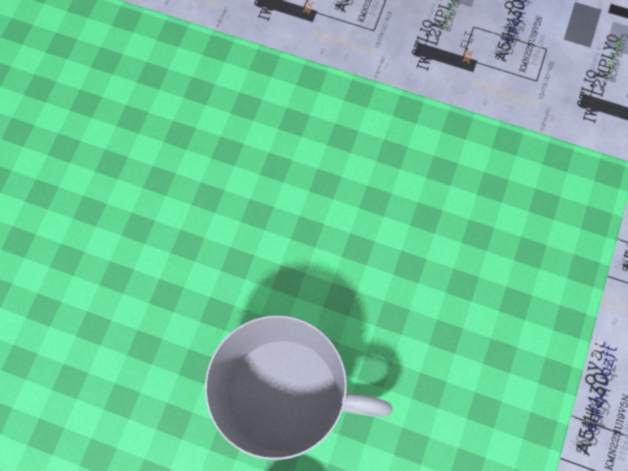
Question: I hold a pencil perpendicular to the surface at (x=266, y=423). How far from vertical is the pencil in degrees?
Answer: 0 degrees

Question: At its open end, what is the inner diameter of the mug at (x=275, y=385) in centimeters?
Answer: 8.7 centimetres

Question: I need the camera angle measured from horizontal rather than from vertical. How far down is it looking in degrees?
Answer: 74 degrees

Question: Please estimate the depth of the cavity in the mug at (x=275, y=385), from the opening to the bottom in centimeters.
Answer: 7.8 centimetres

